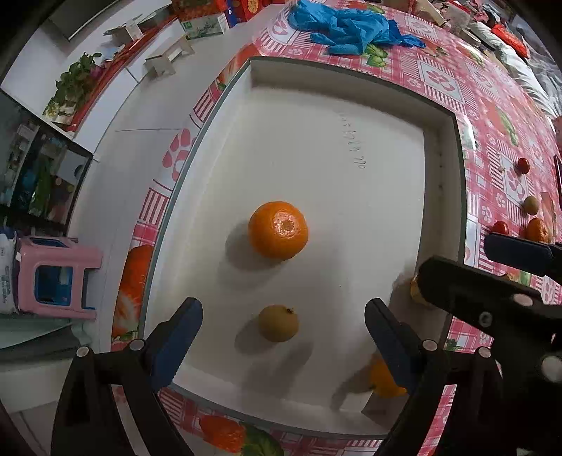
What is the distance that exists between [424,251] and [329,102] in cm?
16.0

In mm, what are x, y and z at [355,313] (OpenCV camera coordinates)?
(53, 54, 147)

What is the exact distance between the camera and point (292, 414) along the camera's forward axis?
0.136m

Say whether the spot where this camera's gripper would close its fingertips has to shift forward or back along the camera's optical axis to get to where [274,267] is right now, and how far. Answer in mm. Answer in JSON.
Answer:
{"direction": "forward", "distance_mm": 25}

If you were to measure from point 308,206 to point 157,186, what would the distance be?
0.119 m

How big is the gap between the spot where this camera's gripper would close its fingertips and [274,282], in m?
0.024

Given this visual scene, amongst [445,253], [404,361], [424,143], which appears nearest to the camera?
[404,361]

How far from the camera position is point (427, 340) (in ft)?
0.219

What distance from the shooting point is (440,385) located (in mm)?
43

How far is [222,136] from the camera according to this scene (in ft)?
0.554

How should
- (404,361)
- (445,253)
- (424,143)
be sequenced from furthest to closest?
(424,143), (445,253), (404,361)

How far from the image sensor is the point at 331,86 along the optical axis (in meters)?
0.170

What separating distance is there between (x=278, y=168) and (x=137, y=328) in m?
0.171

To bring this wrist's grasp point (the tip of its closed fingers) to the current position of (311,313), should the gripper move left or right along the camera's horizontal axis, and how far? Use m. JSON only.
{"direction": "right", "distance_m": 0.020}

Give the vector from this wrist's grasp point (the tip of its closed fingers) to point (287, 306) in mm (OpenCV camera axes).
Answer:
(3, 13, 20)

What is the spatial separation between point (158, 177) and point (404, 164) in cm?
20.5

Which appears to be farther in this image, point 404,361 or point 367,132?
point 367,132

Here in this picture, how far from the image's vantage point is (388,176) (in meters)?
0.161

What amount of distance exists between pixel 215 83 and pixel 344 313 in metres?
0.225

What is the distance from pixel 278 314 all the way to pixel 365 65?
0.293 meters

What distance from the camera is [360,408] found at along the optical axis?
13.3 cm

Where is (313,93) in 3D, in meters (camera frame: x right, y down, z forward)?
(0.030, -0.146, 0.179)

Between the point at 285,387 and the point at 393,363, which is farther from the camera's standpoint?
the point at 285,387

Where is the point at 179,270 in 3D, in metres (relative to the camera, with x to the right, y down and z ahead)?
(-0.083, 0.025, 0.159)

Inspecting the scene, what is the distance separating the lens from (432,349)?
0.200 feet

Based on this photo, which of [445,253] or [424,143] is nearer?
[445,253]

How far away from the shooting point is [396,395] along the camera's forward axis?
10.7cm
